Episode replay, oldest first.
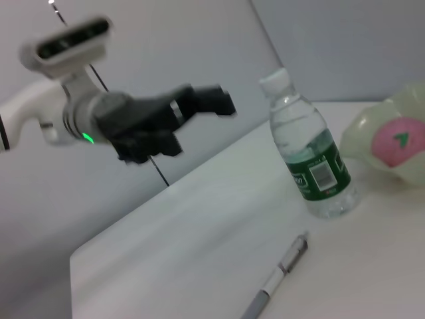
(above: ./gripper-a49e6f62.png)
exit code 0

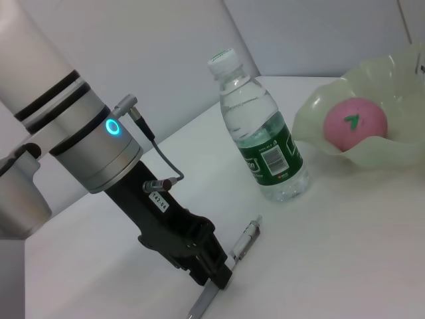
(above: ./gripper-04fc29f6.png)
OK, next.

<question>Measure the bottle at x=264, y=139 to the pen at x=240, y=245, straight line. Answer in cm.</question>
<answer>11.4 centimeters</answer>
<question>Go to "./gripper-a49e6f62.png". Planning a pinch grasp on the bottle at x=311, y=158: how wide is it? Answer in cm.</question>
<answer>5.9 centimeters</answer>
